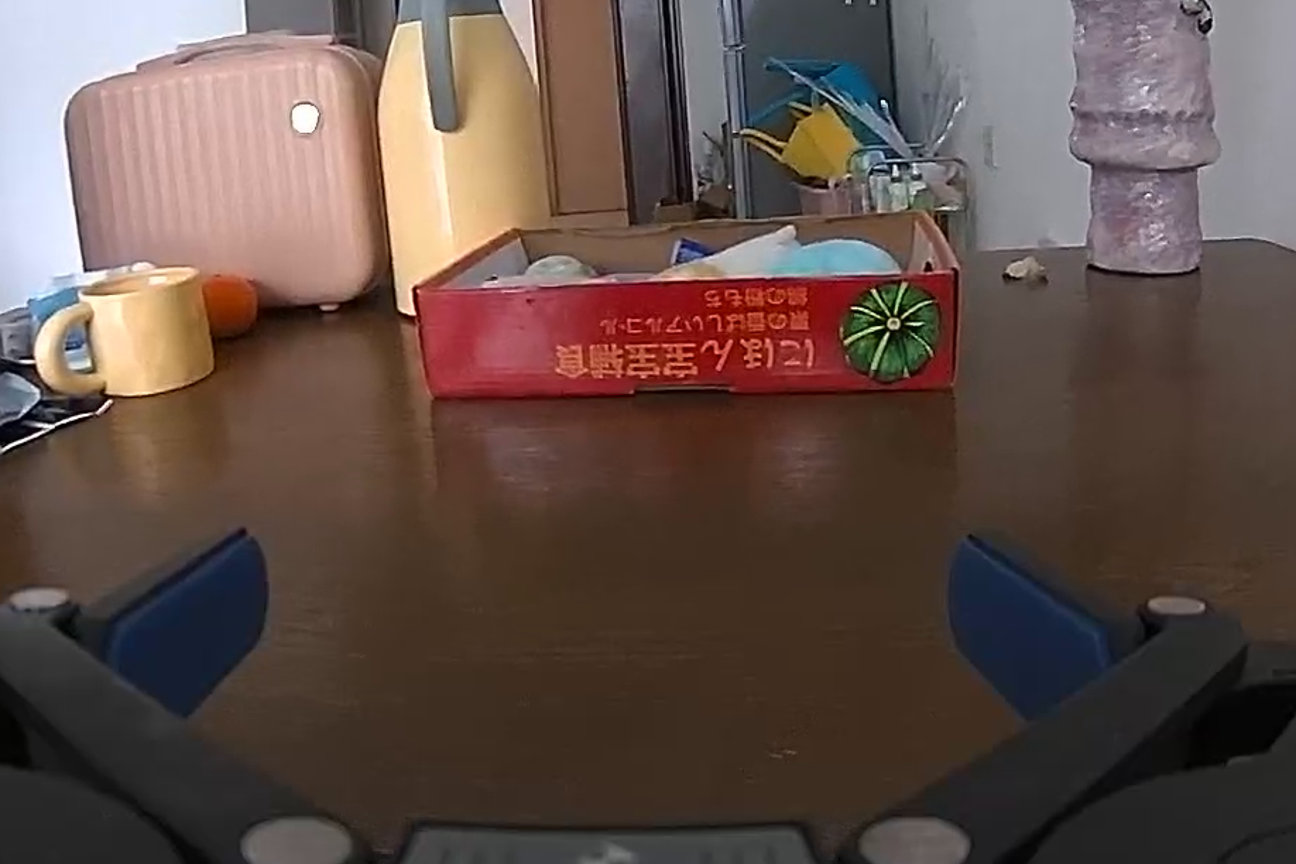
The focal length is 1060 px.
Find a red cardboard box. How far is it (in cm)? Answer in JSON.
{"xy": [660, 332], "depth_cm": 61.8}
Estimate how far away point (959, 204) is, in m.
2.387
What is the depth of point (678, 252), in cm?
80.4
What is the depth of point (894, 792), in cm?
26.4
